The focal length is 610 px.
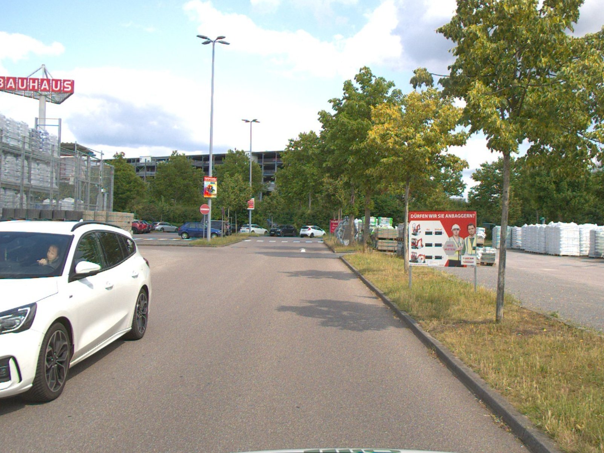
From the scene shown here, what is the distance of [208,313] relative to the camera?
10.4 meters

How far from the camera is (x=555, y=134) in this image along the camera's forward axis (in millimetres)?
7302

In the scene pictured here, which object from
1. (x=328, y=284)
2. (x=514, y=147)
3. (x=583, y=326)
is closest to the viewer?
(x=514, y=147)

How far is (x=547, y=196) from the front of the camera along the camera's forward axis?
46.6 meters

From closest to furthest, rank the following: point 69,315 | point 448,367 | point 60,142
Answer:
point 69,315 → point 448,367 → point 60,142

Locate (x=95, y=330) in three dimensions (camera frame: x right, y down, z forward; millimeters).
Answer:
(-2055, 988, 6148)

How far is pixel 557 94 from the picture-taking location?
7.09 metres

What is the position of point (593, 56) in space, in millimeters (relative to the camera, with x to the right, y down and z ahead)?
(3739, -2076, 7692)

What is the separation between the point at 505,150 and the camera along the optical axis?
7340mm

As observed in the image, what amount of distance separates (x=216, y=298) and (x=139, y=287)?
4.73 meters

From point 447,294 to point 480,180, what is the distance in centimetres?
6982

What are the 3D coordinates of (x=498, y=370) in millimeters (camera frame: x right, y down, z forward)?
(1938, 1353, 5955)

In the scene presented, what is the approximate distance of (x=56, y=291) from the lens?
5.55 m

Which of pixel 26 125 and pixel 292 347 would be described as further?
pixel 26 125

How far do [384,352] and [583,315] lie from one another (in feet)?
14.7

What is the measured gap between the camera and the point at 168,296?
1275 centimetres

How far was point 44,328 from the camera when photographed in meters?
5.00

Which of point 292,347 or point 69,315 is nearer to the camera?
point 69,315

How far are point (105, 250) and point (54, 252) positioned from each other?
1178 millimetres

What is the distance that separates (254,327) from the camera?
29.4 ft

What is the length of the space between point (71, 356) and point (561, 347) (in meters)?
5.15

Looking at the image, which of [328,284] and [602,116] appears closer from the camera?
[602,116]

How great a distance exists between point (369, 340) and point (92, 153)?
26.9 m
